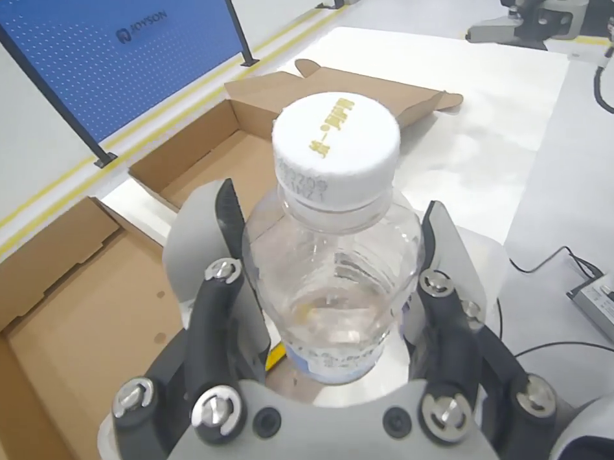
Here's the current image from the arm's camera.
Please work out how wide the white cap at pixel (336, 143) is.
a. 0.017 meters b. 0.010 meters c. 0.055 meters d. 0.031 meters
d.
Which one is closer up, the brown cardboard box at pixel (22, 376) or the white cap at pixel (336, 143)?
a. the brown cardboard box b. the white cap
b.
